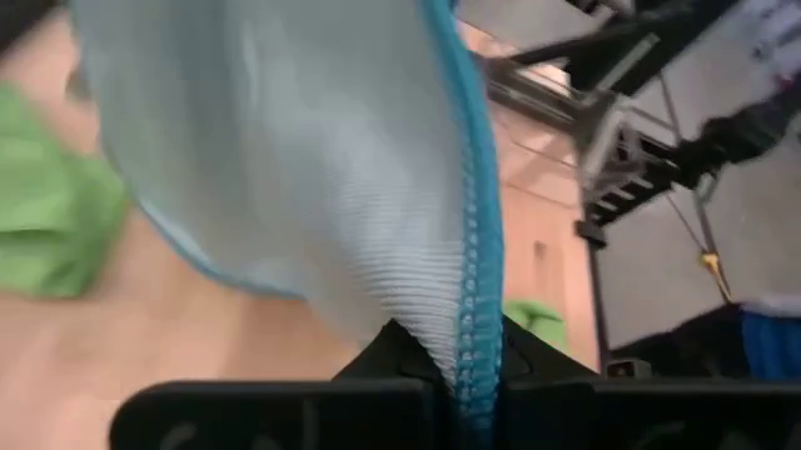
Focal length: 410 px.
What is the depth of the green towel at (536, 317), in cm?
44.0
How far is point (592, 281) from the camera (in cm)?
56.2
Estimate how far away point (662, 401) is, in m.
0.035
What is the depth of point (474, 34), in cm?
74.5
